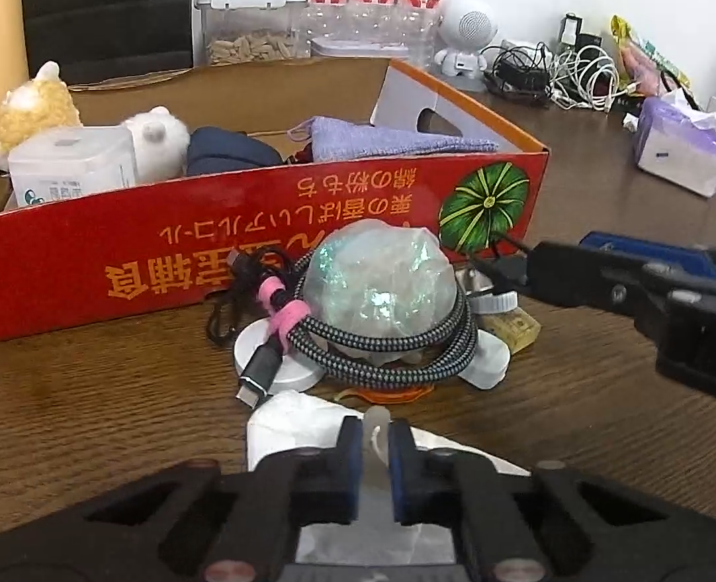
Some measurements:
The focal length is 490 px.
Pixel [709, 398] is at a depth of 213 mm.
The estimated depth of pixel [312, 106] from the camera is 423 mm.
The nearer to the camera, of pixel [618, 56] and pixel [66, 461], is pixel [66, 461].
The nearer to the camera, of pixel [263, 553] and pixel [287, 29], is pixel [263, 553].
